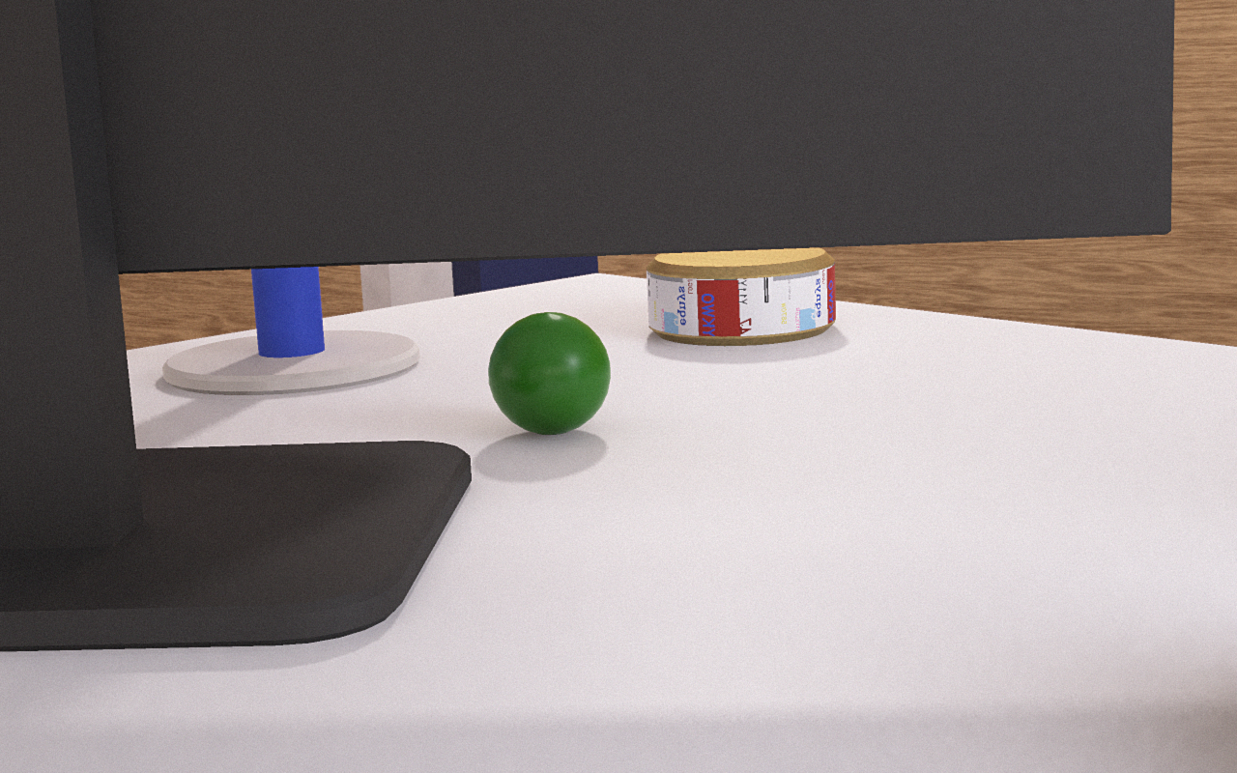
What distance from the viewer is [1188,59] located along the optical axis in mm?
3095

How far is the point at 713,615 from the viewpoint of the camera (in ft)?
1.397

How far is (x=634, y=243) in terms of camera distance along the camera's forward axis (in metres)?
0.474

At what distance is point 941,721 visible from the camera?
0.356 metres

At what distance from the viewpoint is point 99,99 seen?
0.473 m

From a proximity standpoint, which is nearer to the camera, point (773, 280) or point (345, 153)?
point (345, 153)

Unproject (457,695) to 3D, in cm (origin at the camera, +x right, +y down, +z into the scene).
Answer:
(-3.5, 6.6, 38.3)

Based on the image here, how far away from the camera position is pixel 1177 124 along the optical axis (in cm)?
312.6

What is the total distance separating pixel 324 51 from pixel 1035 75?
18.6 cm

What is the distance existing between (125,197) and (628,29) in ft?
0.470

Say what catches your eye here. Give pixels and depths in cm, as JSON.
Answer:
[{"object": "ball", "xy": [549, 373], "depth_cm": 59.9}]

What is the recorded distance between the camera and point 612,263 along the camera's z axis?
12.535 ft

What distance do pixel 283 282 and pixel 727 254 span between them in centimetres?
19.9

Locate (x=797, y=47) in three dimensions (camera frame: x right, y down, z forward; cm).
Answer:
(4.6, -8.8, 46.1)

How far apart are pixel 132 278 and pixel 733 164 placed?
14.326 feet

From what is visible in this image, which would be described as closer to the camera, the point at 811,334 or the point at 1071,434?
the point at 1071,434

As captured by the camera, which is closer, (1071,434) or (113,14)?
(113,14)

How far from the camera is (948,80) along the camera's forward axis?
46.0cm
